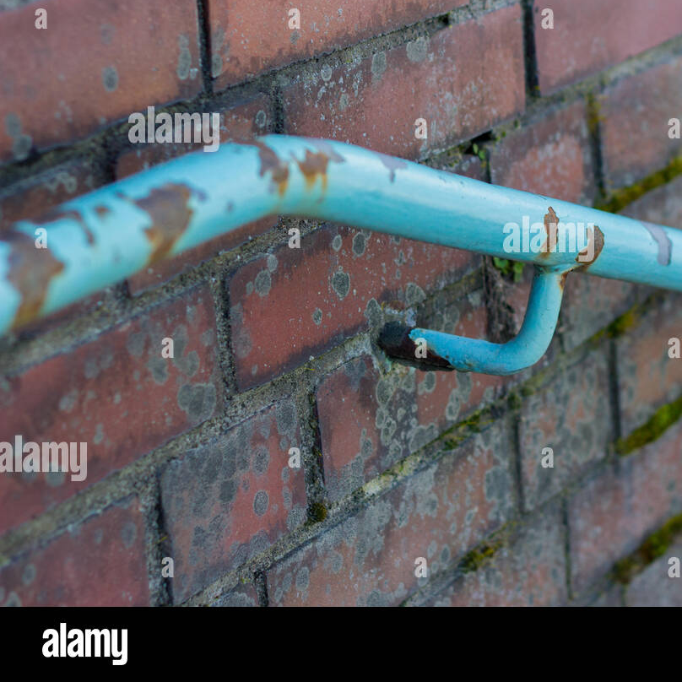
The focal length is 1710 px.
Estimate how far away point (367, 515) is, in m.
1.06
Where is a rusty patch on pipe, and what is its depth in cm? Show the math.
Location: (165, 217)
Opposite edges: (157, 261), (172, 184)
Apparent span = √((172 − 157)² + (261 − 184)²) = 78 px
Physical span ≈ 3.5 cm
Distance = focal length × physical span / apparent span = 1710 × 3.5 / 78 = 76.7 cm
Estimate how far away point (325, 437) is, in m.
1.02
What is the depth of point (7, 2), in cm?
83.5
